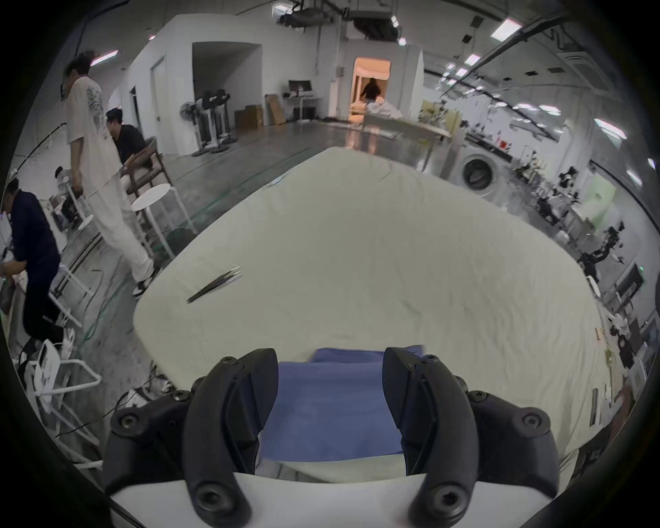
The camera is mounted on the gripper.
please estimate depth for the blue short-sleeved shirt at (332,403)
221 mm.
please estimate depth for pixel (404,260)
428 mm.
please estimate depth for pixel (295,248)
414 mm.
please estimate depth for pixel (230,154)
2522 mm.
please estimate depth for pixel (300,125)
4215 mm.
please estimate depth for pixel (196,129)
2391 mm.
